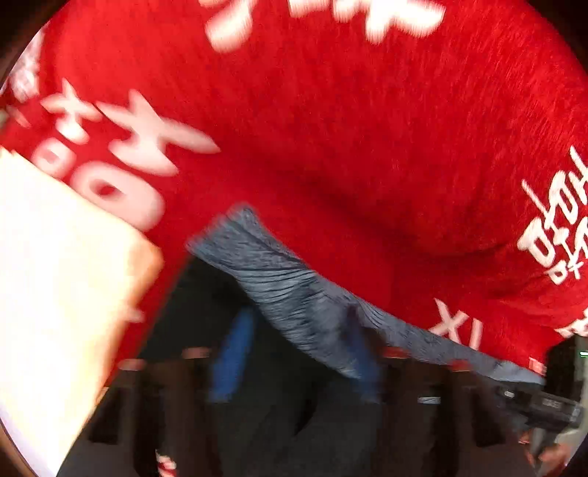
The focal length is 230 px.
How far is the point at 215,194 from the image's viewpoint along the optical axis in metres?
0.20

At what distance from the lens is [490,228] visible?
5.55 inches

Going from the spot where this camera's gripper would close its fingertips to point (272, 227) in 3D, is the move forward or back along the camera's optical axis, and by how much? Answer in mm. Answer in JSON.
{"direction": "forward", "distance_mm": 68}

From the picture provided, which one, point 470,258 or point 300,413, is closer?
point 300,413

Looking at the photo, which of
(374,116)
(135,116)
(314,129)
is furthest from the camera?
(135,116)

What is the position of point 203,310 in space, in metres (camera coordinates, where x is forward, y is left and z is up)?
(0.134, 0.060, -0.038)

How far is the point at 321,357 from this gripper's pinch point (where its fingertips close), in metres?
0.05

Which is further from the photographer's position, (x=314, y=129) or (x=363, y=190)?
(x=363, y=190)

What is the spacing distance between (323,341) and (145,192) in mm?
206

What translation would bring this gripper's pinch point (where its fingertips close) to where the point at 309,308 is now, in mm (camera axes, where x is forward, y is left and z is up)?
(21, -9, -5)

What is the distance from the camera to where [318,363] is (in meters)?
0.15

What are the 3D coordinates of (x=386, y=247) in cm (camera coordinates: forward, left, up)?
(20.9, -8.8, 0.3)

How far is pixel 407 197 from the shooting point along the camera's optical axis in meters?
0.16

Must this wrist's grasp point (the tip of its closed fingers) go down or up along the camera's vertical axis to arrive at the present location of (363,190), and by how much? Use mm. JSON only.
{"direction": "up", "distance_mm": 82}

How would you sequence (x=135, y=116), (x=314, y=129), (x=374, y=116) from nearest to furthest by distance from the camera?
(x=374, y=116) → (x=314, y=129) → (x=135, y=116)

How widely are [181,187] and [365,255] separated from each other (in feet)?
0.63

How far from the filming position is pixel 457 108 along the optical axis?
0.10 metres

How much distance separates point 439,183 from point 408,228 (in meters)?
0.05

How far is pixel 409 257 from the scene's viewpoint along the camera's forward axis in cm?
20.9

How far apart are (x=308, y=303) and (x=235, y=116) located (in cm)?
15.2

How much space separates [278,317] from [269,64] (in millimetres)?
171

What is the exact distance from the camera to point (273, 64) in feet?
0.36

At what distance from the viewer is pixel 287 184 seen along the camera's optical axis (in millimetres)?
192

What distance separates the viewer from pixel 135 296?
136 millimetres

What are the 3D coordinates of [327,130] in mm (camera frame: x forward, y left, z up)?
(141, -22, 83)

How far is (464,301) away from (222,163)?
1.051 ft

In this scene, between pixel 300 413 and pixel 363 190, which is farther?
pixel 363 190
